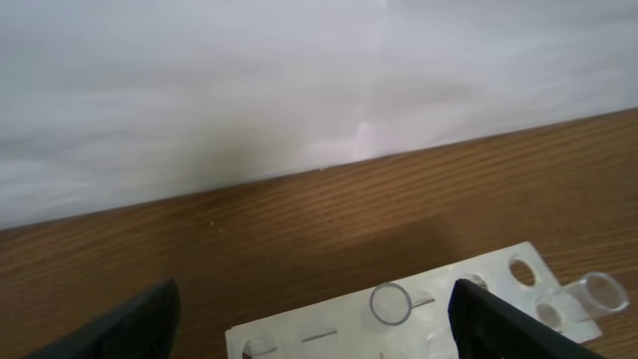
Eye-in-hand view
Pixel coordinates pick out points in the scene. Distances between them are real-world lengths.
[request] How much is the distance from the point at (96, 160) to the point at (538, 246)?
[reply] 38.0 cm.
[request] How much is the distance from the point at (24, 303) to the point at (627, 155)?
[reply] 58.7 cm.
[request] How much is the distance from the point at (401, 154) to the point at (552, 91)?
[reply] 16.5 cm.
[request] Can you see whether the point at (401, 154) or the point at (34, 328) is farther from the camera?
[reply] The point at (401, 154).
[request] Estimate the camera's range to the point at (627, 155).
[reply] 34.2 cm.
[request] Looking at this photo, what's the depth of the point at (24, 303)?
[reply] 25.6 cm.
